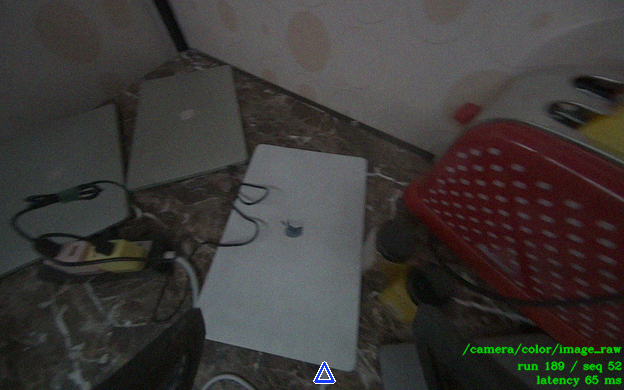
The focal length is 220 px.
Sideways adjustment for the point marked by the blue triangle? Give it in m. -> Right: 0.016 metres
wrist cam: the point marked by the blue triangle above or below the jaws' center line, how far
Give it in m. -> Down: 0.207 metres
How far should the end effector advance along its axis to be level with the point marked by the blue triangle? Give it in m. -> 0.083 metres
